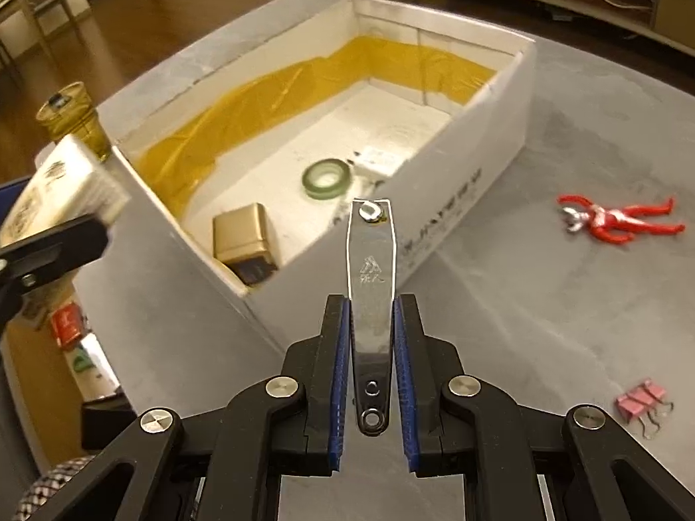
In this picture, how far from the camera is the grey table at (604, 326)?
about 25.9 centimetres
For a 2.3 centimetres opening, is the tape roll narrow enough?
no
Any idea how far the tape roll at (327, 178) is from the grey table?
about 28.6 centimetres
